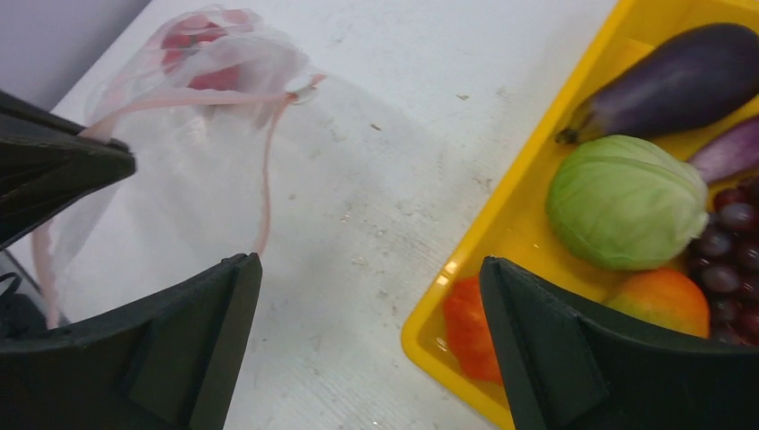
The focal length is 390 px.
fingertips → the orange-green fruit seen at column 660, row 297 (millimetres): 217
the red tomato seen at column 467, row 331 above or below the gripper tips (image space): below
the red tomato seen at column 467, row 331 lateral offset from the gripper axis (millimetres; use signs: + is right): 64
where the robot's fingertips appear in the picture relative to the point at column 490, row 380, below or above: above
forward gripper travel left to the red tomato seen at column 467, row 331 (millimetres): 25
